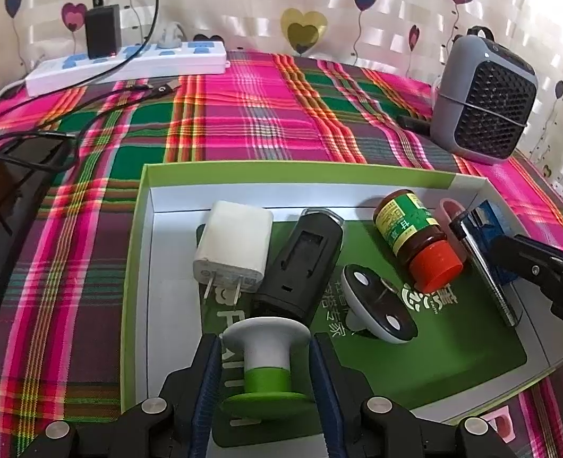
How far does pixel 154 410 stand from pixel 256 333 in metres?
0.04

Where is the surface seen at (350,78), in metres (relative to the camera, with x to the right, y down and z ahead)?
(0.099, -0.213, 0.422)

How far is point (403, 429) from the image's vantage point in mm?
64

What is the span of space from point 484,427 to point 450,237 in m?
0.15

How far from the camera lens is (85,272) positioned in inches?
5.75

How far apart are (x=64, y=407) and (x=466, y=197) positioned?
0.932ft

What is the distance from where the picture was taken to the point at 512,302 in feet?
0.58

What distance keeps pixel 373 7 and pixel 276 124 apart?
319 mm

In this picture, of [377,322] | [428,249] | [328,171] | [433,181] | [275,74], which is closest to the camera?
[377,322]

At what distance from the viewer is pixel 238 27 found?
0.41 m

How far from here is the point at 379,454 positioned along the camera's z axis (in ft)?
0.20

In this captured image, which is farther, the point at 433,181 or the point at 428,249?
the point at 433,181

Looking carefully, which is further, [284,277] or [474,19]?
[474,19]

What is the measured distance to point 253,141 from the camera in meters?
0.25

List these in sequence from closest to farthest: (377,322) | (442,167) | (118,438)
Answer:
(118,438)
(377,322)
(442,167)

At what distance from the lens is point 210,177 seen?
0.17 meters

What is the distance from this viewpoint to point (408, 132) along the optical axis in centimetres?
30.9

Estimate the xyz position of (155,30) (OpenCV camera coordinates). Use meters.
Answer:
(-0.169, -0.282, 0.372)

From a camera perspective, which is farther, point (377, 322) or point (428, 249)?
point (428, 249)

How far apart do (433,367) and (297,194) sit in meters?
0.12

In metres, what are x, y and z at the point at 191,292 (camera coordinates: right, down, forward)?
(-0.042, 0.030, 0.148)

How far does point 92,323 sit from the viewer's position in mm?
128

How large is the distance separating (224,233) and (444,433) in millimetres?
122
